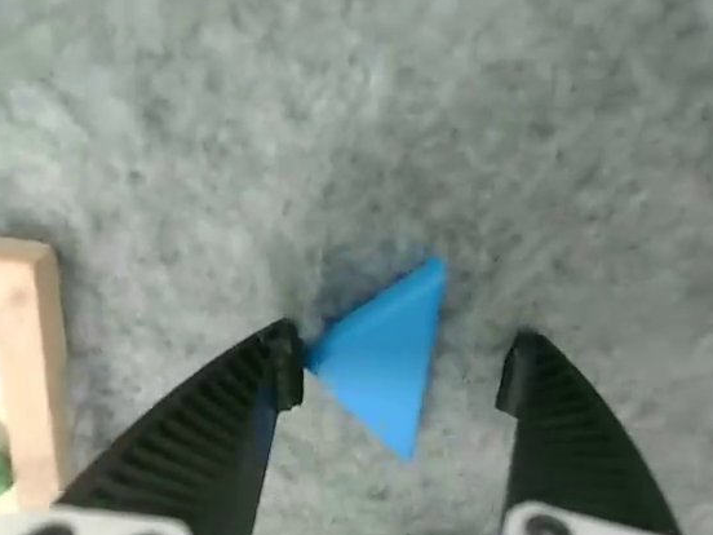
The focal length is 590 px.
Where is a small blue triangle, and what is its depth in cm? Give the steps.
Pixel: (380, 354)
Opposite edges: (320, 337), (430, 359)
Apparent size = √((430 - 320)² + (359 - 337)²) = 112 px
Actual size ≈ 2.2 cm
Distance = focal length · actual size / apparent size = 590 · 2.2 / 112 = 11.6 cm
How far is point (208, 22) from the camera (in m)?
0.093
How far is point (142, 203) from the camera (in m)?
0.107
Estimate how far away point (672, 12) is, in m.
0.090
